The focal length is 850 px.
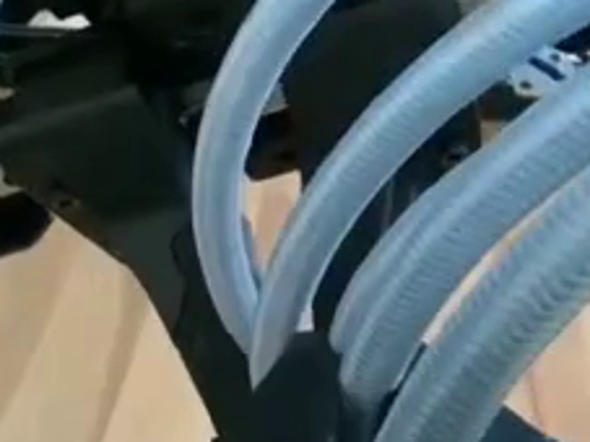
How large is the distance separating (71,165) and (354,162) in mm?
65

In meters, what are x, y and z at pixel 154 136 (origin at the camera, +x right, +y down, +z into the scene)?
(-0.023, -0.014, 0.141)

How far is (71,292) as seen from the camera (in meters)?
0.431

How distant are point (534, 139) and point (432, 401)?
2.4 cm

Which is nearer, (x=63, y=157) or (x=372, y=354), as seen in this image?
(x=372, y=354)

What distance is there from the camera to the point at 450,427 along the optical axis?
73mm

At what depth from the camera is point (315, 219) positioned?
0.100 metres

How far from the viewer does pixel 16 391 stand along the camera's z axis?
0.376 meters

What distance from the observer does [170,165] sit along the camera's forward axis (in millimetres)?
143

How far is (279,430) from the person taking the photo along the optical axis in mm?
76

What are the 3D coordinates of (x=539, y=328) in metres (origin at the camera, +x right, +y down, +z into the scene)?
(0.020, 0.009, 0.069)

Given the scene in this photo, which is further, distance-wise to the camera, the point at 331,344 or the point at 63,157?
the point at 63,157

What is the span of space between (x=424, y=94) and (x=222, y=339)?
0.059 metres

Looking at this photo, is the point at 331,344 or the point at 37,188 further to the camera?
the point at 37,188

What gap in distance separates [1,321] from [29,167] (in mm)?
291

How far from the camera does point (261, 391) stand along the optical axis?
8.6cm

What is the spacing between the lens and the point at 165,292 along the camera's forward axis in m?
0.139

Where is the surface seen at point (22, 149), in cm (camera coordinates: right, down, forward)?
(-4.6, -1.2, 14.4)

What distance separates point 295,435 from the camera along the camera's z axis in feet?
0.246

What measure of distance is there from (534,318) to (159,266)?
0.083 metres

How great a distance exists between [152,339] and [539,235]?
352 millimetres
